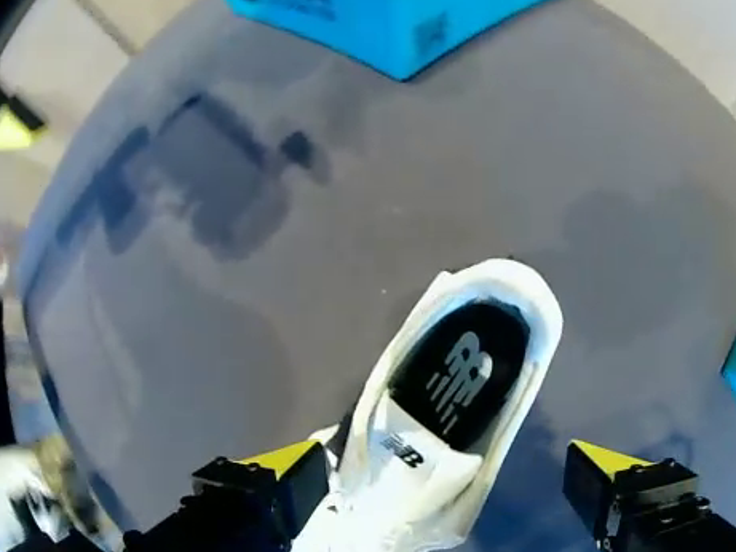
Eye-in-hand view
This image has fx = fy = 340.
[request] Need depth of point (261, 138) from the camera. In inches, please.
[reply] 11.7 in
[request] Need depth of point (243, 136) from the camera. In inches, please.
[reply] 11.9 in
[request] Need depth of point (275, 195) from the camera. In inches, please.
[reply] 11.0 in
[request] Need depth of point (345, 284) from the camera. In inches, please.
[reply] 9.9 in
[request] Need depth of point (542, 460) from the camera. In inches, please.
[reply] 7.8 in
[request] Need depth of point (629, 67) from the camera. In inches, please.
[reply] 9.6 in
